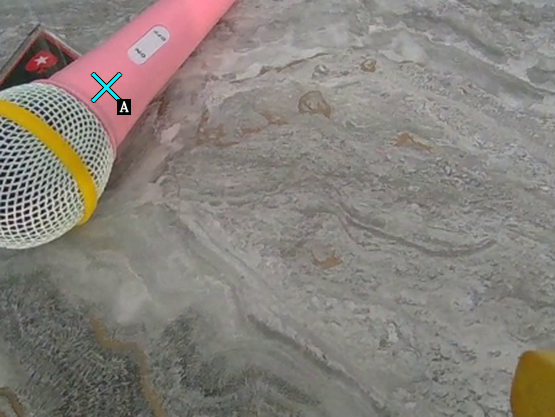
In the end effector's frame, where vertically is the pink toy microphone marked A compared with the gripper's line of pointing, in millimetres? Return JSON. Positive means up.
{"up_mm": 23}
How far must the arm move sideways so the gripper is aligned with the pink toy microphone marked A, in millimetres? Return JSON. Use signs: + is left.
{"left_mm": 50}
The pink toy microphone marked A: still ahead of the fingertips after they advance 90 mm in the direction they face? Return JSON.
{"value": true}
